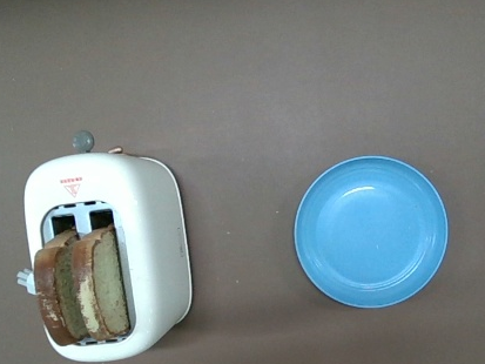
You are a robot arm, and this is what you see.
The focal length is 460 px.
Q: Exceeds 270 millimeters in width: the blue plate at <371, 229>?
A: No
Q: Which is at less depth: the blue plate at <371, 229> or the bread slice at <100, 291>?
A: The bread slice
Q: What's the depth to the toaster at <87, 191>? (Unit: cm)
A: Approx. 46.5 centimeters
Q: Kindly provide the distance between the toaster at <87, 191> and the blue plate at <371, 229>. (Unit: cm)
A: Approx. 35.5 centimeters
